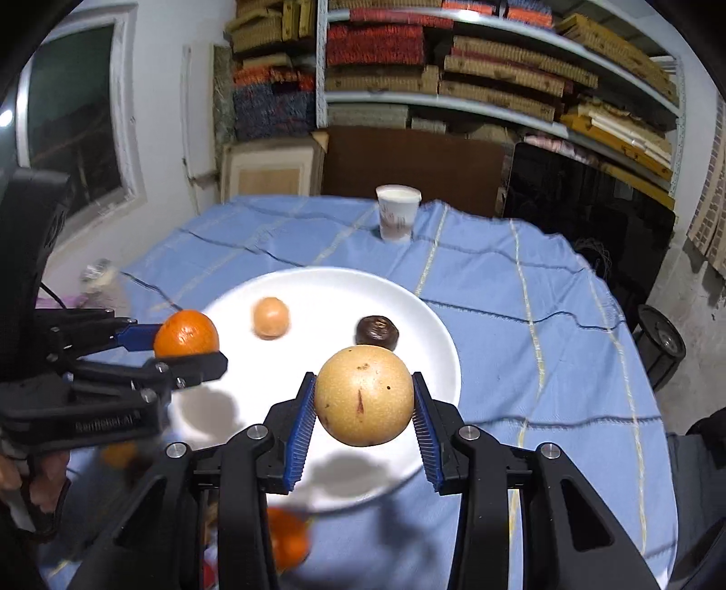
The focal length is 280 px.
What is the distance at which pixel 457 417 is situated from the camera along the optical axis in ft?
0.286

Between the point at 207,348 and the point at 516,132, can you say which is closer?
the point at 207,348

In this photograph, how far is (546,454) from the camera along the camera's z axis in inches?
2.39

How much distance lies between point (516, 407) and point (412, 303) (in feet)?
0.489

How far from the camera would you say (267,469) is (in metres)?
0.064

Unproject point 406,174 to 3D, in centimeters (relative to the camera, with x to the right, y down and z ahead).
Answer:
(19.1, -61.3, 116.1)

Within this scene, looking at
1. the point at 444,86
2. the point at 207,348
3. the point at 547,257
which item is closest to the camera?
the point at 207,348

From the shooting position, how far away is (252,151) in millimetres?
1243

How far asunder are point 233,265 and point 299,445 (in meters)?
0.391

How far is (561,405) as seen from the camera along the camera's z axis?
22.1cm

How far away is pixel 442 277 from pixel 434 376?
0.639ft

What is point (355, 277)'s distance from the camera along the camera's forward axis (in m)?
0.322

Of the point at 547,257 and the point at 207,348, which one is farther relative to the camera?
the point at 547,257

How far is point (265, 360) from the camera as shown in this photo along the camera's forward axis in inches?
10.21

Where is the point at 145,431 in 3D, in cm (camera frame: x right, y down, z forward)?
(-8.9, 4.9, 7.9)

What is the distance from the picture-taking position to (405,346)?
0.895ft

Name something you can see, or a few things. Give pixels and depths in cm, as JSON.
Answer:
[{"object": "yellow fruit", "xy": [364, 395], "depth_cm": 9.4}, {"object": "dark fruit", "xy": [377, 331], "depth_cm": 26.4}, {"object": "orange", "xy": [186, 334], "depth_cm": 14.0}]

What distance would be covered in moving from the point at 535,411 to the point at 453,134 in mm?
1218
